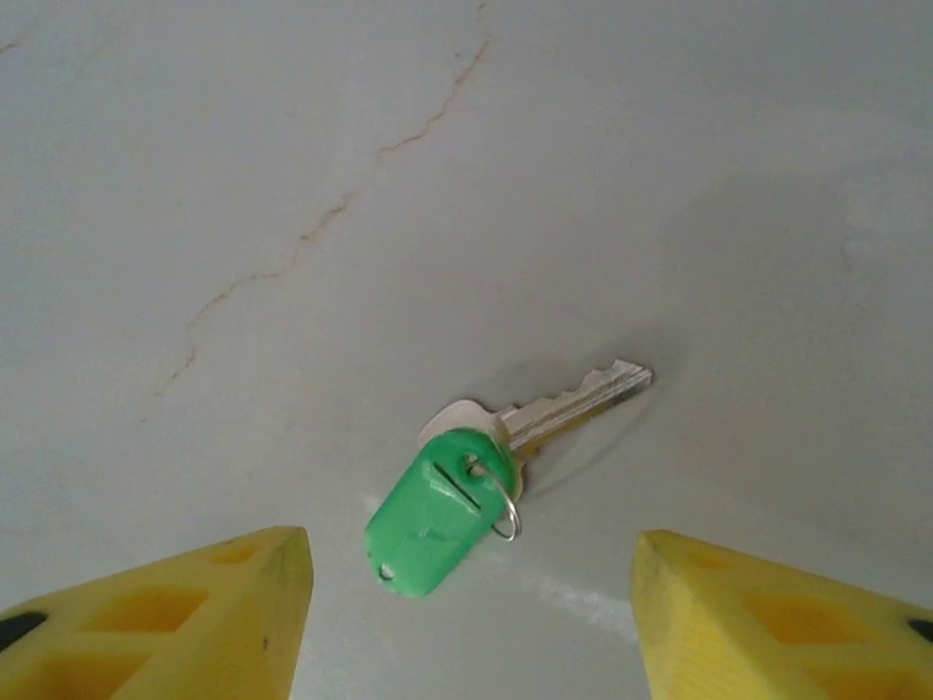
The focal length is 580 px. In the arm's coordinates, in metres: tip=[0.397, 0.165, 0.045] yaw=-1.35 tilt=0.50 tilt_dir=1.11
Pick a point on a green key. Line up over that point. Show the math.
Green key: pixel (458, 484)
Spot straight below the gripper: (521, 495)
Gap right in the image ~ -0.013 m
Gap up in the image ~ 0.001 m
Image right, in the arm's axes = (cos(yaw), sin(yaw)) = (cos(-1.35), sin(-1.35)) = (0.219, -0.976)
Image up, in the arm's axes = (-sin(yaw), cos(yaw)) = (0.976, 0.219)
Move = gap right * image right + gap up * image up = -0.013 * (0.219, -0.976) + 0.001 * (0.976, 0.219) = (-0.002, 0.013) m
Target = tip + move = (0.397, 0.165) + (-0.002, 0.013) = (0.395, 0.178) m
Length of the move = sqrt((-0.002)**2 + 0.013**2) = 0.013 m
Lined up before moving (within 0.02 m)? 0.013 < 0.02, so yes
